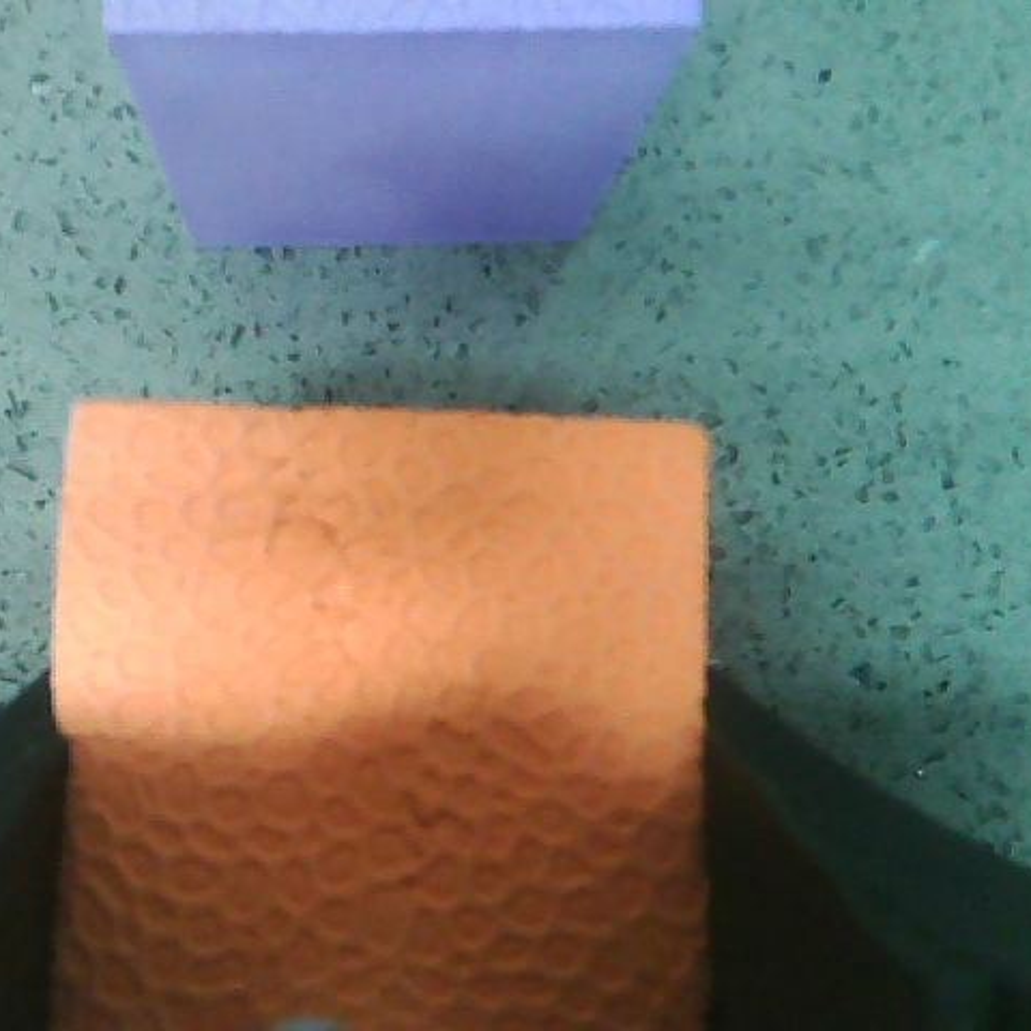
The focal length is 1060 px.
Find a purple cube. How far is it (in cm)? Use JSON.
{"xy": [308, 119], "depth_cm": 11.8}
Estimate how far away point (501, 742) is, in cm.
8.6
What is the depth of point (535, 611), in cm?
8.9
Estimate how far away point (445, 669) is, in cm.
8.7
